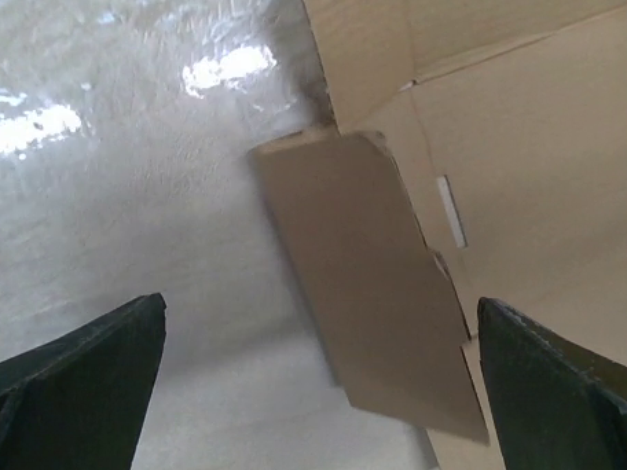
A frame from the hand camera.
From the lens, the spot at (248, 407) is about 0.198m away.
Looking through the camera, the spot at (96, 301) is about 0.179m away.
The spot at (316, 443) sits 0.207m from the camera.
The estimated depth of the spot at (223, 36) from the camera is 0.173m.
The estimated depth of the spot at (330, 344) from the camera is 0.190m.
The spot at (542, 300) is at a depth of 0.221m.
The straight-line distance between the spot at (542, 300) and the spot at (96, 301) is 0.172m.
